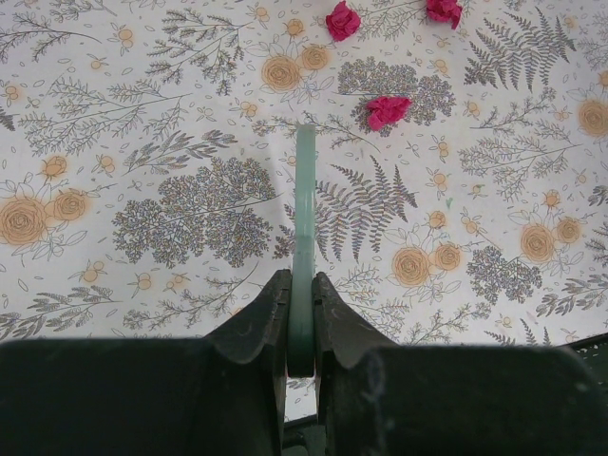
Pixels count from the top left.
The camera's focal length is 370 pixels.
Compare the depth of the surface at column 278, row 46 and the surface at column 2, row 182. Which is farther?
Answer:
surface at column 278, row 46
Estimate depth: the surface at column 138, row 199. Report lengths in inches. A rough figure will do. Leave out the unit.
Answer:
14
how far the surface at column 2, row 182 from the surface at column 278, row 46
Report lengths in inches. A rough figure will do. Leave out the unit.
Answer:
11
